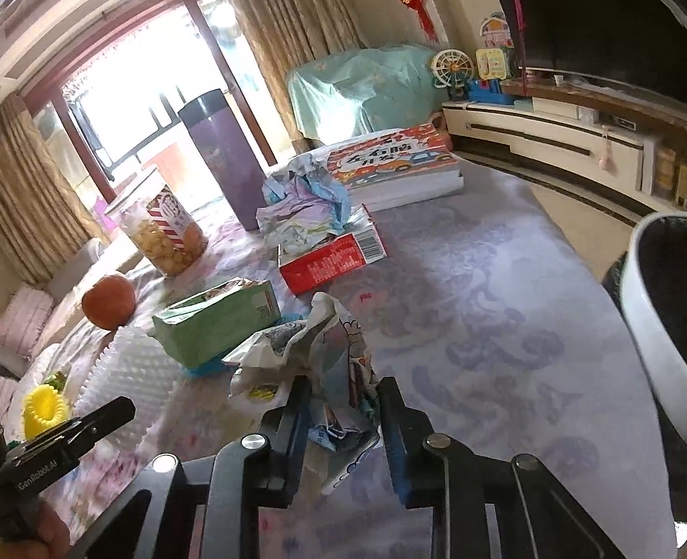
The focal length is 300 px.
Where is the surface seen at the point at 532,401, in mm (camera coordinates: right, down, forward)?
(81, 50, 102)

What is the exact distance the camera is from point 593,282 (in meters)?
0.13

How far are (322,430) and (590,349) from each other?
127mm

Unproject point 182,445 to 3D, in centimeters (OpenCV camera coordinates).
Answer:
(-9.8, 9.8, 14.3)

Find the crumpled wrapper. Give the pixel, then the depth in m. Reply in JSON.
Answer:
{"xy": [330, 377], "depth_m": 0.105}

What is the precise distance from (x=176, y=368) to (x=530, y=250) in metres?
0.25

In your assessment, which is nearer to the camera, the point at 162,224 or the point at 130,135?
the point at 162,224

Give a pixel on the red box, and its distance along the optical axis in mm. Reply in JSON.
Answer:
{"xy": [332, 260], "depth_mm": 216}

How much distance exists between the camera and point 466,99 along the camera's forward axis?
50.38 inches

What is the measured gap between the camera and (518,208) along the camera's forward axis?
0.20 metres

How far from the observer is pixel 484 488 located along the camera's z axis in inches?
2.28

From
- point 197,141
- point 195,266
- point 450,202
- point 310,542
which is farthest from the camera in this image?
point 195,266

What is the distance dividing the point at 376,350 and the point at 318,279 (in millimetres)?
84

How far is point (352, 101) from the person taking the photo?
135.8 centimetres

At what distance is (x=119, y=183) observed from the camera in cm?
229.3

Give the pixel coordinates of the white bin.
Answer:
(663, 357)

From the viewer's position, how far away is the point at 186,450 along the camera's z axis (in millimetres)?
139

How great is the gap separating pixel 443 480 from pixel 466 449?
0.041 feet

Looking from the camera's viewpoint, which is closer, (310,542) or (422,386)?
(310,542)

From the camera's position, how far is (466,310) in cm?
15.0
